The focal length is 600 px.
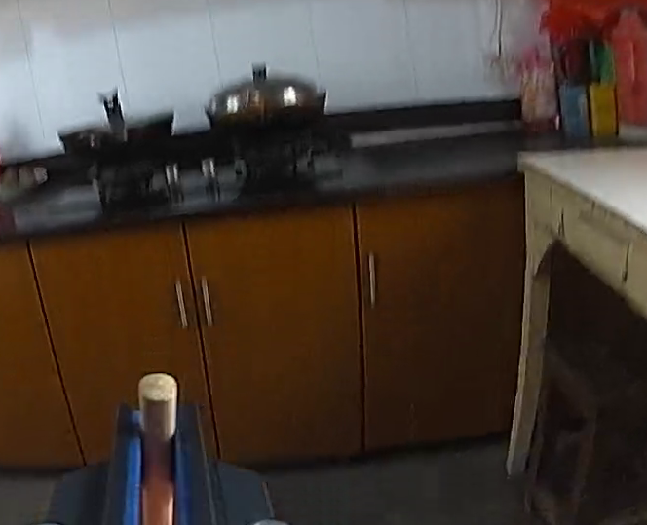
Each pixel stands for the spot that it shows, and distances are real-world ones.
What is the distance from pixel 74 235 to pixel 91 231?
4.0cm

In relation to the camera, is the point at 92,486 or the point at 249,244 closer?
the point at 92,486

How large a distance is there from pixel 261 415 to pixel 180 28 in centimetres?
109.4

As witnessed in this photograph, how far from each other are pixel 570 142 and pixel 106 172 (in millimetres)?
1206

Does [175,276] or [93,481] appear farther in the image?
[175,276]

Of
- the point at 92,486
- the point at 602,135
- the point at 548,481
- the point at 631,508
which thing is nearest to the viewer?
the point at 92,486

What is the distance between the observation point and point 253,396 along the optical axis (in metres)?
1.398

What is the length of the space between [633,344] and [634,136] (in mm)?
642

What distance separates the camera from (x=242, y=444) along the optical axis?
4.751 feet

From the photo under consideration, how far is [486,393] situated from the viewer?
145.4cm

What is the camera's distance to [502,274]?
133.9 cm

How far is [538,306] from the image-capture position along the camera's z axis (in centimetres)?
126.8

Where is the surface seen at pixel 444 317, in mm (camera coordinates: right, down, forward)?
(284, 122, 1365)

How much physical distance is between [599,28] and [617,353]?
36.27 inches

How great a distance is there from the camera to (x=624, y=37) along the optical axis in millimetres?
1376

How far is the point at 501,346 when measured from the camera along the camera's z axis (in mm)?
1407

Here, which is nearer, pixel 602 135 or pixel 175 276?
pixel 175 276

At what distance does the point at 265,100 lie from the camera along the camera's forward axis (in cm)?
135.9

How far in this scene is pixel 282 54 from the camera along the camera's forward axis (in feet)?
5.454

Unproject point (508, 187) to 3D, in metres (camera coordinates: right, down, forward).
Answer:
(0.412, -0.161, 1.270)

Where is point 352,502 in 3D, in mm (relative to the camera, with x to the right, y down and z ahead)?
(92, 568, 1368)

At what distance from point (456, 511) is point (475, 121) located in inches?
42.99

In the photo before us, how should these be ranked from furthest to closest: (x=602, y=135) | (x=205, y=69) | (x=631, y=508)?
(x=205, y=69), (x=602, y=135), (x=631, y=508)
